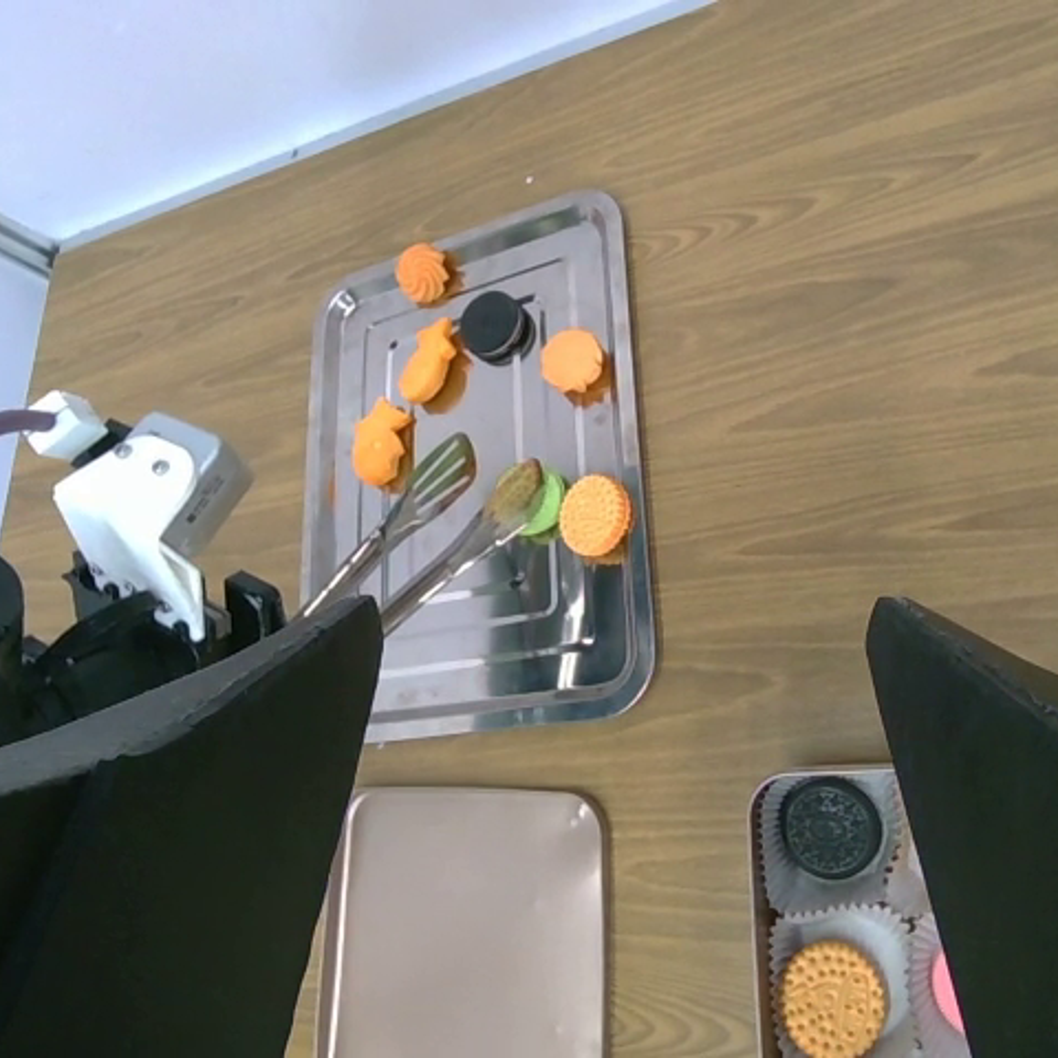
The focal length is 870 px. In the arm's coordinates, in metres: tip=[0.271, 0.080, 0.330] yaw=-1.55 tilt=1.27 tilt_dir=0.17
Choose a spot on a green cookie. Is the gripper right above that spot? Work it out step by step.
Green cookie: pixel (547, 508)
Where the gripper would land: (894, 766)
Offset right in the image: about -0.185 m
Offset up in the image: about 0.158 m
Image right, in the arm's axes = (cos(yaw), sin(yaw)) = (cos(-1.55), sin(-1.55)) = (0.021, -1.000)
Image up, in the arm's axes = (-sin(yaw), cos(yaw)) = (1.000, 0.021)
Move = offset right * image right + offset up * image up = -0.185 * (0.021, -1.000) + 0.158 * (1.000, 0.021) = (0.154, 0.188) m
New position = tip + move = (0.271, 0.080) + (0.154, 0.188) = (0.425, 0.268) m
Length of the move = sqrt(0.154^2 + 0.188^2) = 0.243 m
Lined up (within 0.02 m)? 0.243 >= 0.02, so no
